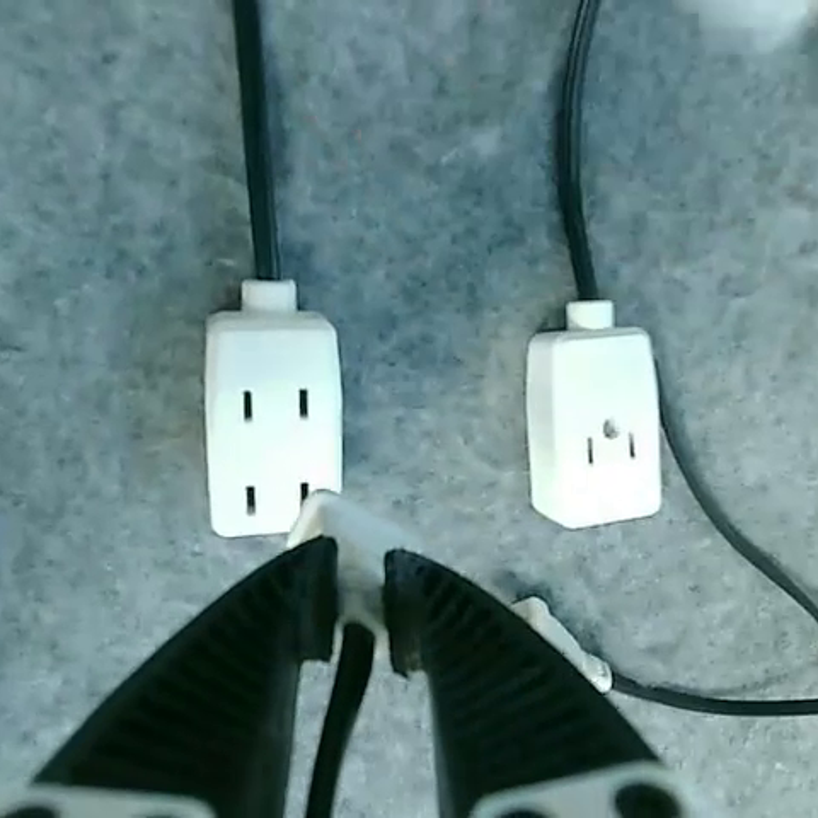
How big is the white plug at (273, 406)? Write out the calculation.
Physical size: about 5.6 cm
Endpoints: (273, 282), (273, 532)
Size in pixels = 532 - 282 = 250 px
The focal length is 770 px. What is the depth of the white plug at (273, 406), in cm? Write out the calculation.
Depth = focal length * physical size / size in pixels = 770 * 5.6 / 250 = 17.2 cm
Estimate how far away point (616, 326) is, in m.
0.212
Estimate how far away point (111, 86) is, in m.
0.156
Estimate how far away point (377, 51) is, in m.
0.171
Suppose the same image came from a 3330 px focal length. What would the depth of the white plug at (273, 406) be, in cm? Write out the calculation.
Depth = focal length * physical size / size in pixels = 3330 * 5.6 / 250 = 74.6 cm
